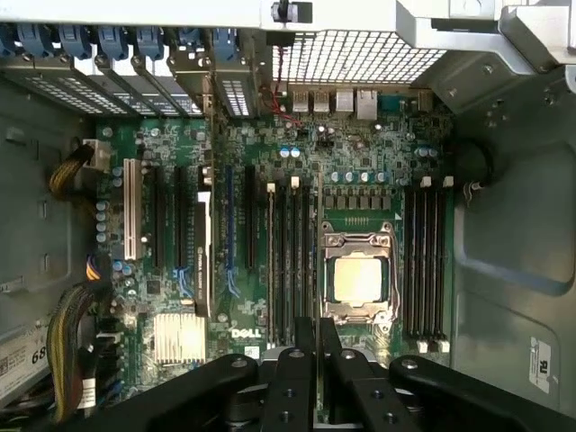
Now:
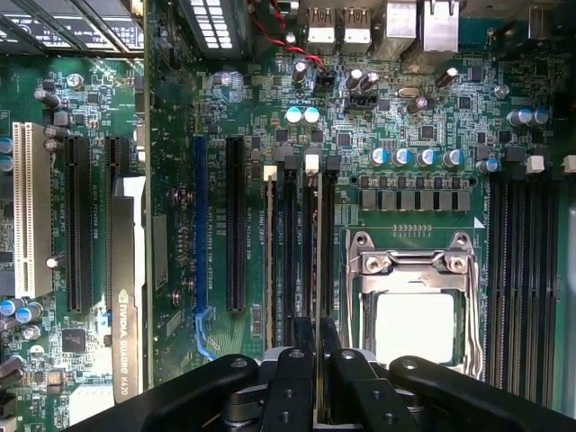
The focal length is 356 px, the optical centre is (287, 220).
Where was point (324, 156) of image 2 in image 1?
[303, 176]
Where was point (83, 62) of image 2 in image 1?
[159, 121]
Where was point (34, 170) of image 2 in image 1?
[135, 186]
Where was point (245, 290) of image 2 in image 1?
[256, 256]
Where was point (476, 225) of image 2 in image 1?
[396, 218]
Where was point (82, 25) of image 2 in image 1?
[159, 99]
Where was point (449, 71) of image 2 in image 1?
[376, 126]
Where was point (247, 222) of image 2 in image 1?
[257, 216]
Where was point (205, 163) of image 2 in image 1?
[232, 180]
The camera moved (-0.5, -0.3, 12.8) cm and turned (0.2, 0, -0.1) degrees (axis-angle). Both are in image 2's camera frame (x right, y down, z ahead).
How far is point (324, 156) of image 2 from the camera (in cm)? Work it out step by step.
In image 1: (303, 176)
Lens distortion: small
Corrected for the turn = (303, 176) rotated by (-0.2, 0, 0.1) degrees = (303, 177)
Disparity in x = 303 − 324 = -21 px
Pixels from centre = 303 − 287 = 16 px
Depth = (focal length × move right − pixels from centre × move ahead) / disparity = (356 × (-0.5) − 16 × 12.8) / (-21) = (-178 − 204.8) / (-21) = -382.8 / (-21) = 18.2 cm
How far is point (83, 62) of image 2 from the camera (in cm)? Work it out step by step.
In image 1: (159, 121)
Lens distortion: small
Corrected for the turn = (159, 121) rotated by (-0.2, 0, 0.1) degrees = (159, 122)
Disparity in x = 159 − 83 = 76 px
Pixels from centre = 159 − 287 = -128 px
Depth = (focal length × move right − pixels from centre × move ahead) / disparity = (356 × (-0.5) − (-128) × 12.8) / 76 = (-178 − (-1638.4)) / 76 = 1460.4 / 76 = 19.2 cm
